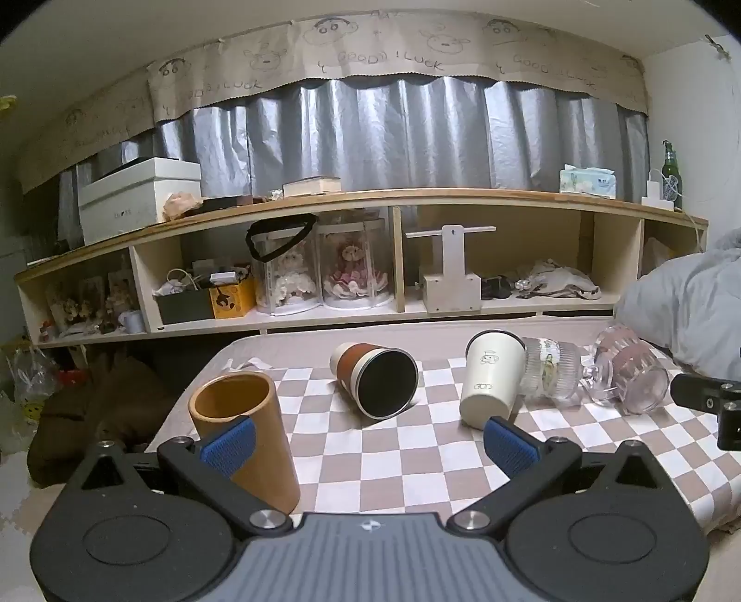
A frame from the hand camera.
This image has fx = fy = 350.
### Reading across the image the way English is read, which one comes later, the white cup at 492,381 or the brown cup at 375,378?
the white cup

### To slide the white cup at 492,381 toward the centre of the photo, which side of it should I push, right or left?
right

